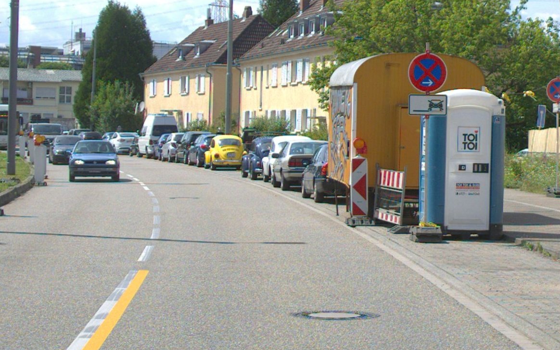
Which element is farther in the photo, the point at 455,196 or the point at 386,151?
the point at 386,151

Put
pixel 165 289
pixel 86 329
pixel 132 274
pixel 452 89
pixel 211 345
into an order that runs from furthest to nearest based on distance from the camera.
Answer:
pixel 452 89 > pixel 132 274 > pixel 165 289 > pixel 86 329 > pixel 211 345

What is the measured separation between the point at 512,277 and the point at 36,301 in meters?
5.97

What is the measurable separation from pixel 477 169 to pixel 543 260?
4051mm

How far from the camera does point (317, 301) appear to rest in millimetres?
15869

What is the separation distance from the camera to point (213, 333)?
43.1 ft

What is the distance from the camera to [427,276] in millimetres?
18684

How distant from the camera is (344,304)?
51.3ft

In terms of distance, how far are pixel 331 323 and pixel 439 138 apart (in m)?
15.6

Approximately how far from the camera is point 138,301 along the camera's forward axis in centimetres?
1576

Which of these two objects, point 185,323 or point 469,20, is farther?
point 469,20

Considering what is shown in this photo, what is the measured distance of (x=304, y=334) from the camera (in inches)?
520

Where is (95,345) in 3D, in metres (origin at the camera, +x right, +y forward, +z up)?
(-1.37, 12.34, -1.26)

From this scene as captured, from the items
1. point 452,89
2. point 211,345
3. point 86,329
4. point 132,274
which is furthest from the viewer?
point 452,89

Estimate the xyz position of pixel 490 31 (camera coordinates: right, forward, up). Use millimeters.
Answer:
(9854, 76980, 6688)

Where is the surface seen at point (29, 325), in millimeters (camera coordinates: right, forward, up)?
(-2057, 13640, -1230)

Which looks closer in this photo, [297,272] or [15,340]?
[15,340]

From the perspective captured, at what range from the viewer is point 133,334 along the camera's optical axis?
1308cm

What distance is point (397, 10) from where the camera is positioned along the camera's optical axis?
71.3 metres

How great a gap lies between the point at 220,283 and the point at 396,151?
1225 centimetres

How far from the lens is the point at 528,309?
1516 centimetres

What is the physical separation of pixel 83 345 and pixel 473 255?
10.7 meters

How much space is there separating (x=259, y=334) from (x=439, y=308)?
2.74 m
